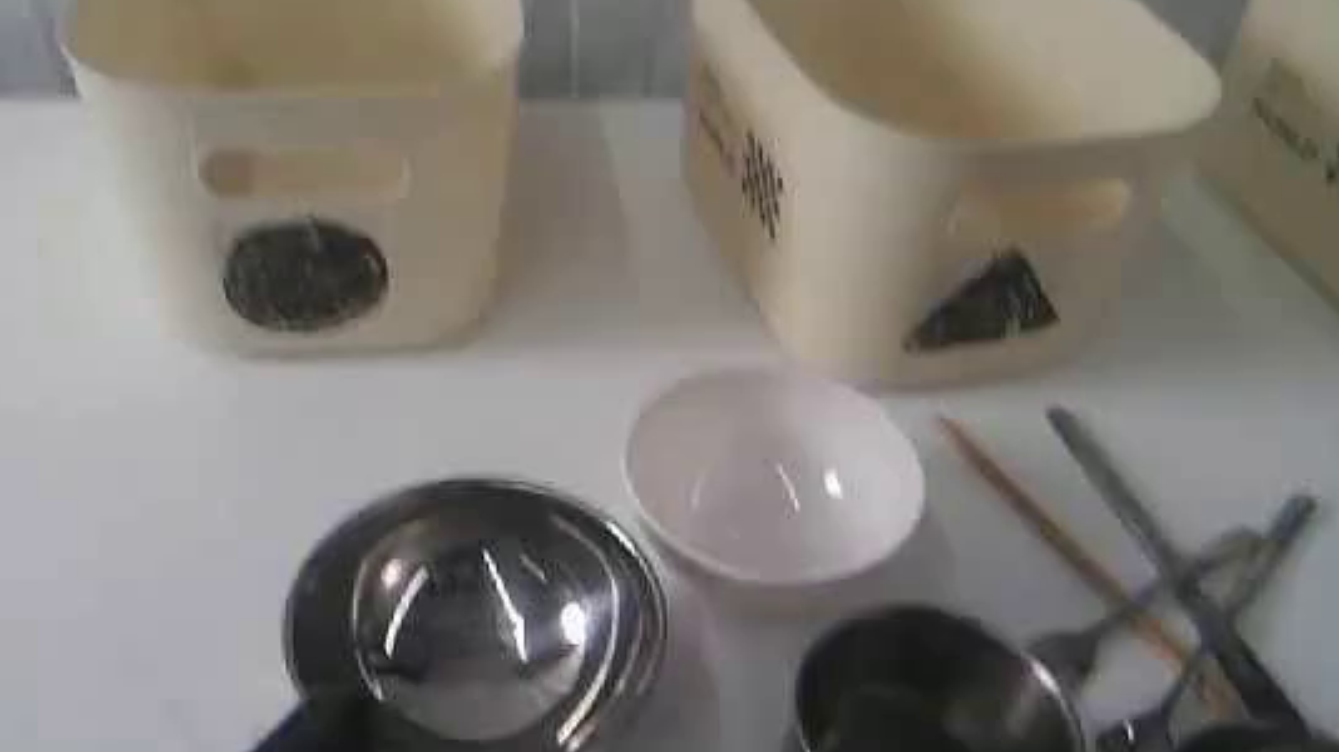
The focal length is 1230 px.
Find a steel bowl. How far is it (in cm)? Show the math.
Pixel: (495, 610)
Edges: (362, 511), (600, 749)
Size in the image = √((600 - 362)² + (749 - 511)²) = 337 px
Physical size ≈ 11.1 cm
Depth = focal length · physical size / size in the image = 1230 · 11.1 / 337 = 40.5 cm
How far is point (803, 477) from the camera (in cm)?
53.4
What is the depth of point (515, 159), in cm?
71.6
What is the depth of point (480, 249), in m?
0.55
